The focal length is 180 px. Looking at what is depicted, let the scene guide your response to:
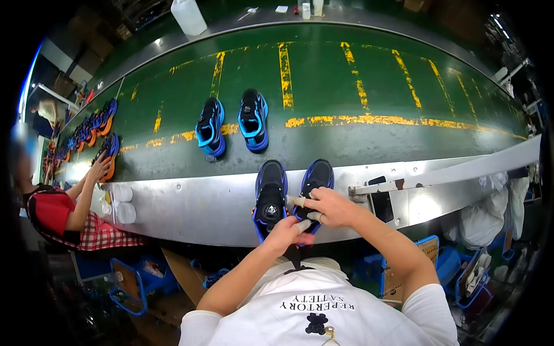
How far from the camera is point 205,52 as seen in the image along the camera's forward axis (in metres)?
0.728

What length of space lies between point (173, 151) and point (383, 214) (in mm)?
813

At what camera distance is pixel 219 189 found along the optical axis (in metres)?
0.567

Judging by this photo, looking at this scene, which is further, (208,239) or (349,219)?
(208,239)

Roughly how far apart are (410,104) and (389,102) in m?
0.126

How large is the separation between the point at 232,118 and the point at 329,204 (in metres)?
0.473

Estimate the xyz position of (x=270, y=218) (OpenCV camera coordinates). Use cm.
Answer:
(-2.8, 12.2, 41.2)

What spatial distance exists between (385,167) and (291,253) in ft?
1.367

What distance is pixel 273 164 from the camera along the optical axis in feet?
1.700

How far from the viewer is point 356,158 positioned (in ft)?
1.878

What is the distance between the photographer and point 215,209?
554 mm

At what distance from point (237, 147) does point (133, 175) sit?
1.845 ft

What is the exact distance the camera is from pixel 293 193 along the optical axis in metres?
0.549

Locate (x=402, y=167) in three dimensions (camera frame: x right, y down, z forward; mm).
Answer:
(431, 0, 535)

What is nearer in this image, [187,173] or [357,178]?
[357,178]

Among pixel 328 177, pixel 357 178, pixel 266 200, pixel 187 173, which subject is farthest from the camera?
pixel 187 173

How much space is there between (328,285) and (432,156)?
668 mm

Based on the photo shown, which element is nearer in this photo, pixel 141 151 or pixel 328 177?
pixel 328 177

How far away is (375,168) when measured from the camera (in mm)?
545

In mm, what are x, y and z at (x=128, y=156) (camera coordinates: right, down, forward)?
(-765, -56, 639)

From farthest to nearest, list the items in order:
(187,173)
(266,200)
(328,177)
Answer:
1. (187,173)
2. (328,177)
3. (266,200)

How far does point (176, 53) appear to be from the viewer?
704 mm

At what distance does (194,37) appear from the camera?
71.9 centimetres
